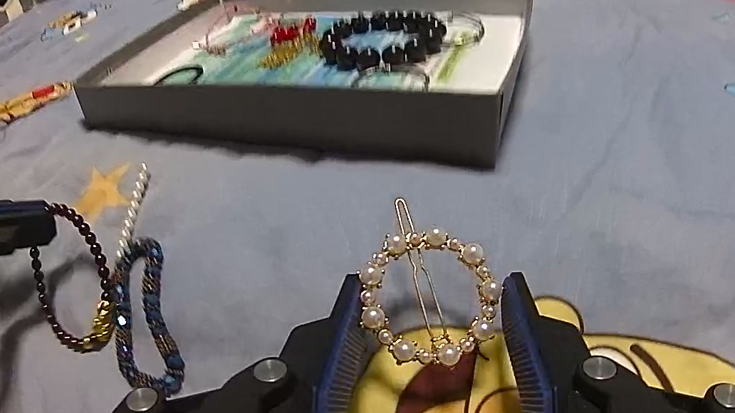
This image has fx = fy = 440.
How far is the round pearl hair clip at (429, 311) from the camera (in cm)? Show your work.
Physical size: about 4.0 cm
Edges: (429, 229), (429, 363)
Size in pixels = 363 - 229 = 134 px
Depth = focal length * physical size / size in pixels = 440 * 4.0 / 134 = 13.1 cm
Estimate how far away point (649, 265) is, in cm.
14.1
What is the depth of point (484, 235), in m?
0.158
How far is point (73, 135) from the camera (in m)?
0.237
